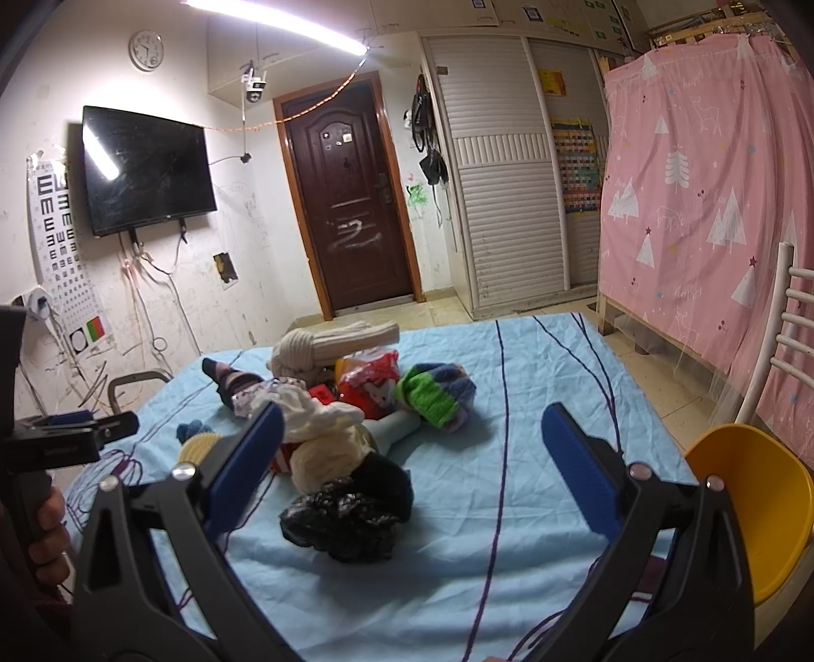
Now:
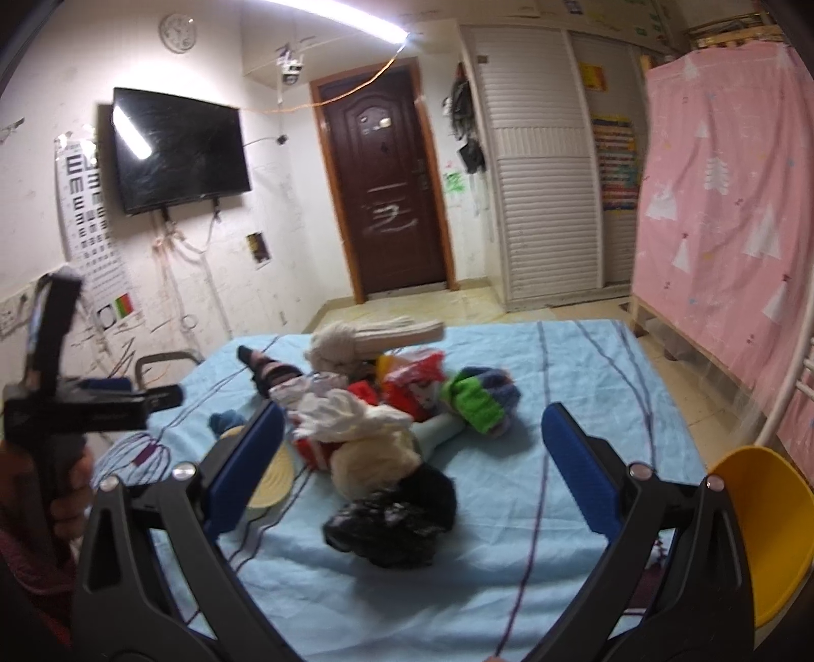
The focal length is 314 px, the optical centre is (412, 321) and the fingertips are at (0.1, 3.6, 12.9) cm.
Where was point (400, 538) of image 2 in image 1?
[354, 529]
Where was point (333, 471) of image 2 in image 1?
[293, 472]
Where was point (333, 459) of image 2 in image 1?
[293, 459]
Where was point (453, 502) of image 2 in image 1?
[408, 494]
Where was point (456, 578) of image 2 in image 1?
[418, 571]
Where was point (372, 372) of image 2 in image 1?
[331, 377]
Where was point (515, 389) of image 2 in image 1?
[469, 382]
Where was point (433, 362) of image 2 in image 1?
[387, 362]
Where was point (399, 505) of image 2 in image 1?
[352, 495]
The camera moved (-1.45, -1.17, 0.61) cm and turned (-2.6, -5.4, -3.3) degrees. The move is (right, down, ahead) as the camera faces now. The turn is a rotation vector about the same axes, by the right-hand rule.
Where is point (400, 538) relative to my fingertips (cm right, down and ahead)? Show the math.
Same point in image 1: (354, 529)
Lens distortion: too large to triangulate
Estimated depth ≈ 11.5 cm
Right of the camera ≈ -0.5 cm
Down from the camera ≈ 9.7 cm
Offset = (right, down, depth) − fingertips = (-0.5, 9.7, 11.5) − (0.1, 3.6, 12.9) = (-0.6, 6.1, -1.4) cm
Between the fingers? no
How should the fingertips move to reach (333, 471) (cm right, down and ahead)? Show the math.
Same point in image 1: (293, 472)
Lens distortion: too large to triangulate
Estimated depth ≈ 17.2 cm
Right of the camera ≈ -4.8 cm
Down from the camera ≈ 9.2 cm
Offset = (right, down, depth) − fingertips = (-4.8, 9.2, 17.2) − (0.1, 3.6, 12.9) = (-4.9, 5.6, 4.3) cm
Between the fingers? no
